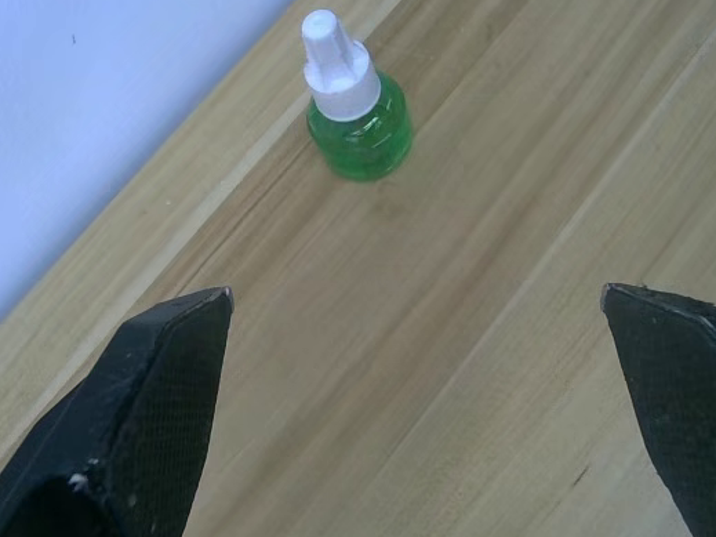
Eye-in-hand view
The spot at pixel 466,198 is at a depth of 273 millimetres.
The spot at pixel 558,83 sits 280 millimetres from the camera.
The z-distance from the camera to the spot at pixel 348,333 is 269 millimetres.
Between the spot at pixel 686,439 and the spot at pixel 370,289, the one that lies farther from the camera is the spot at pixel 370,289.
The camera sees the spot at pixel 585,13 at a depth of 288 millimetres.
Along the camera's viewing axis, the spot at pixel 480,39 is 299 millimetres out.
